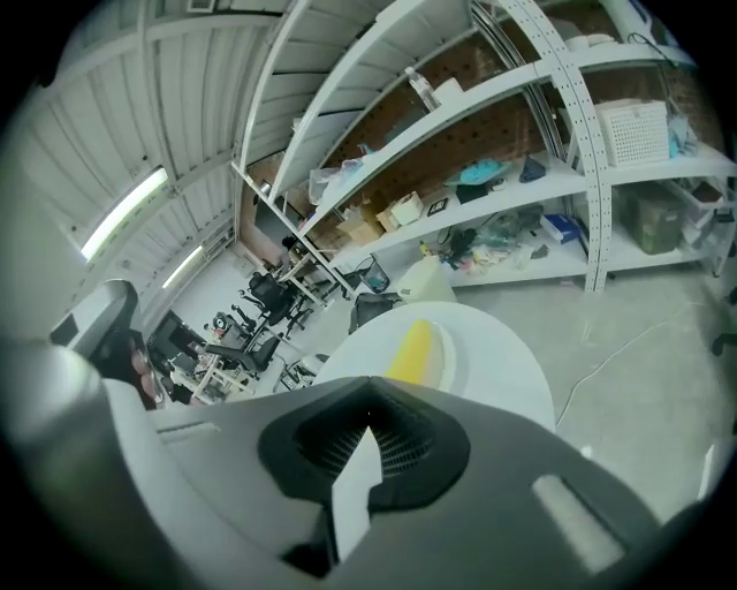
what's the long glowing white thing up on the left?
a ceiling light
Camera distance of pixel [249, 365] (feet)?
4.8 ft
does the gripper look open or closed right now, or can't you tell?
can't really tell
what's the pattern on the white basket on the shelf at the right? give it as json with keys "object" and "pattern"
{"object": "white basket", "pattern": "grid of small holes"}
